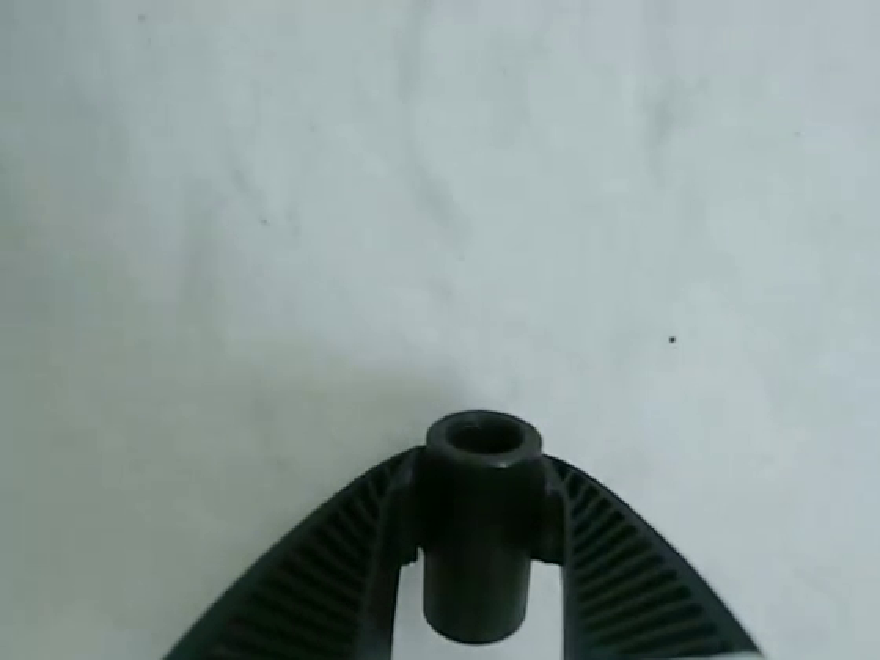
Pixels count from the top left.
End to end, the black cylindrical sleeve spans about 4.2 cm.
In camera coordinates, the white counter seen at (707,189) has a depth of 15.4 cm.
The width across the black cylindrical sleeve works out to 2.0 cm.
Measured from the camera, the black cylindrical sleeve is 12.1 cm away.
